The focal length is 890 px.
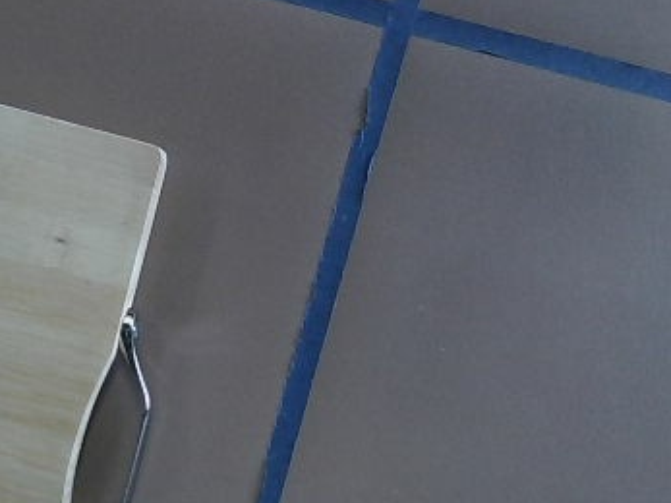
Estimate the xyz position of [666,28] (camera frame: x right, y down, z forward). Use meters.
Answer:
(0.127, -0.086, 0.366)

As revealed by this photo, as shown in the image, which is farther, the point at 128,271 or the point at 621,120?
the point at 621,120

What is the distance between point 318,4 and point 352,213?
0.082m

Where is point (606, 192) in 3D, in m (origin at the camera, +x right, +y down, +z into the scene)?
(0.105, -0.023, 0.364)

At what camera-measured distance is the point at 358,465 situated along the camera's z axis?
35.7cm

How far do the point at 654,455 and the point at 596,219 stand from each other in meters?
0.097

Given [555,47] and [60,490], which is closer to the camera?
[60,490]

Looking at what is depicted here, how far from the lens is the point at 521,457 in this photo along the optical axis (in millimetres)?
362

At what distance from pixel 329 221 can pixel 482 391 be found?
91 mm

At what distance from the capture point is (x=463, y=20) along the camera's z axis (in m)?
0.360

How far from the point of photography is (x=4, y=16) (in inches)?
13.64

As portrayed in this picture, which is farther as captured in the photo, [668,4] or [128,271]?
[668,4]

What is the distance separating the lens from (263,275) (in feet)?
1.160

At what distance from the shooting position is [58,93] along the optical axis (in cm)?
34.8

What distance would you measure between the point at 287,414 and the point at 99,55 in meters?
0.161

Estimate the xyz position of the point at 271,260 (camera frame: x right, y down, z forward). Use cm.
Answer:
(-2.5, 0.3, 35.4)

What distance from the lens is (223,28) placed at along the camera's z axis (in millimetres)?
353

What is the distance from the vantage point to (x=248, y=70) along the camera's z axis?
35.3cm

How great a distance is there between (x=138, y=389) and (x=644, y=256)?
0.207m

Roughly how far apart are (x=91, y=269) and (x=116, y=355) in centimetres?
3.6

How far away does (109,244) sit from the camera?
337 mm
